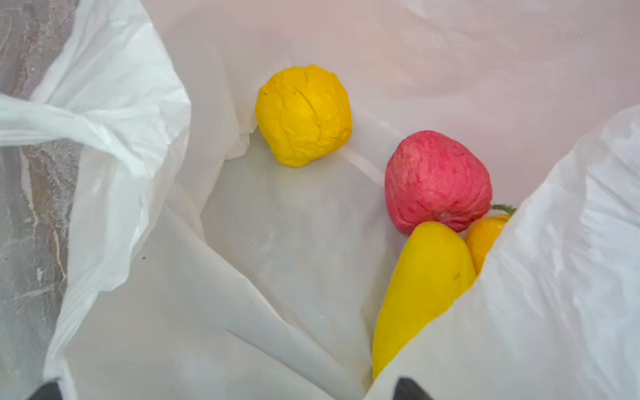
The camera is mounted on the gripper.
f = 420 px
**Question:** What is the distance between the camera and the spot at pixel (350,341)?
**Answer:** It's about 0.290 metres away.

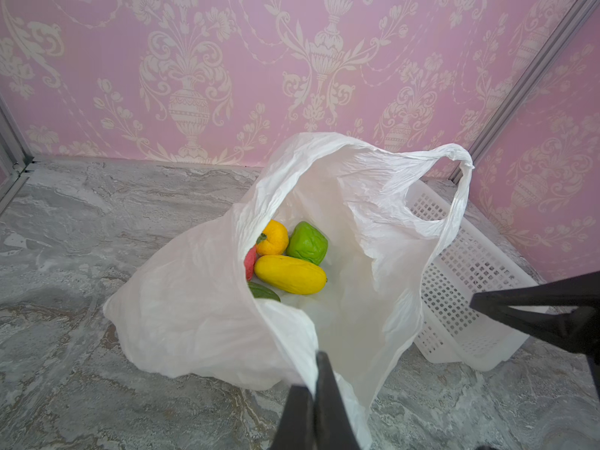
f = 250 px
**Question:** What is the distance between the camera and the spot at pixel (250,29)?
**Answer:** It's about 0.487 metres away.

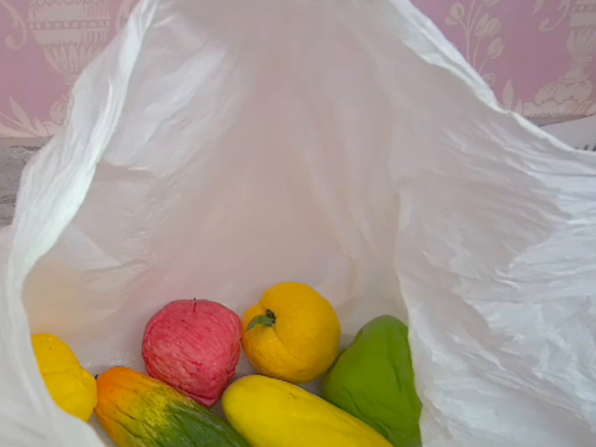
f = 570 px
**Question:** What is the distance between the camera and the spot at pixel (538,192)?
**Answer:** It's about 0.224 metres away.

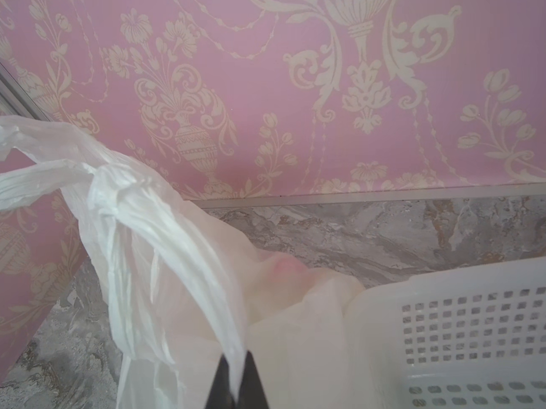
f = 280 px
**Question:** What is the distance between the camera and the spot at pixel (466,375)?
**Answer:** It's about 0.287 metres away.

